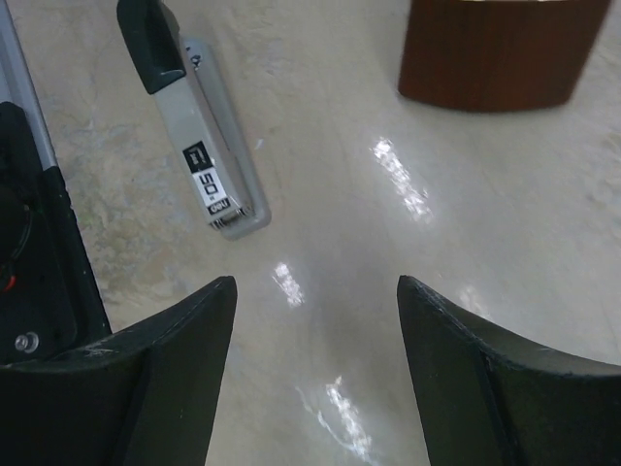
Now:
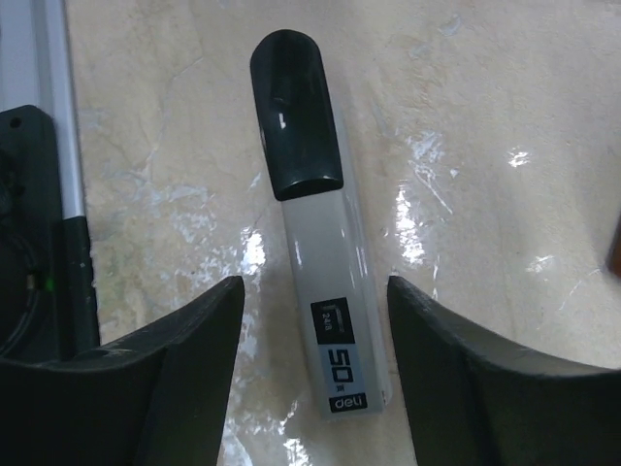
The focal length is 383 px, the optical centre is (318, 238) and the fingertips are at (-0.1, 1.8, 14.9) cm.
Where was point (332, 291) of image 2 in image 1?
[192, 139]
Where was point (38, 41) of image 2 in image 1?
[2, 60]
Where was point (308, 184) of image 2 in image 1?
[163, 79]
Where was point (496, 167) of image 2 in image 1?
[318, 50]
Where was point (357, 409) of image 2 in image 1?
[228, 212]
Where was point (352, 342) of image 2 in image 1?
[211, 166]
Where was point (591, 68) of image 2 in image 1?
out of view
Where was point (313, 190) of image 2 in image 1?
[168, 82]
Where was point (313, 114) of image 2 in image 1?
[157, 34]
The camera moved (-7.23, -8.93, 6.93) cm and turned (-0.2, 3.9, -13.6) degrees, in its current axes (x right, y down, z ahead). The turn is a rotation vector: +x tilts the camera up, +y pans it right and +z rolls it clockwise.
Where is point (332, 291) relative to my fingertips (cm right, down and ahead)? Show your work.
Match in image 1: (192, 139)
Lens distortion: small
With the camera's turn undone = (192, 139) rotated by (0.2, -3.9, 13.6) degrees = (190, 105)
Disparity in y = 105 - 291 = -186 px
Pixels from centre = 105 - 238 = -133 px
Depth = (focal length * move down - pixels from centre * move ahead) / disparity = (383 * (-8.93) - (-133) * 6.93) / (-186) = (-3420.19 - (-921.69)) / (-186) = -2498.5 / (-186) = 13.4 cm
Right of the camera = (x - centre x) * depth / focal length = (332 - 318) * 13.4 / 383 = 0.5 cm
Down from the camera = (y - centre y) * depth / focal length = (291 - 238) * 13.4 / 383 = 1.9 cm
From the fingertips = (right, down, depth) - fingertips = (0.5, 1.9, 13.4) - (-0.1, 1.8, 14.9) = (0.6, 0.1, -1.5) cm
Between the fingers? maybe
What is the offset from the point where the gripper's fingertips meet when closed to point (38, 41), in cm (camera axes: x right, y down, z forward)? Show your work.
Match in image 1: (2, 60)
Lens distortion: small
With the camera's turn undone = (2, 60) rotated by (0.2, -3.9, 13.6) degrees = (11, -29)
Disparity in y = -29 - 41 = -70 px
Pixels from centre = -29 - 238 = -267 px
Depth = (focal length * move down - pixels from centre * move ahead) / disparity = (383 * (-8.93) - (-267) * 6.93) / (-70) = (-3420.19 - (-1850.31)) / (-70) = -1569.88 / (-70) = 22.4 cm
Right of the camera: about -16.6 cm
Down from the camera: about -11.7 cm
From the fingertips = (right, down, depth) - fingertips = (-16.6, -11.7, 22.4) - (-0.1, 1.8, 14.9) = (-16.5, -13.5, 7.5) cm
Between the fingers? no
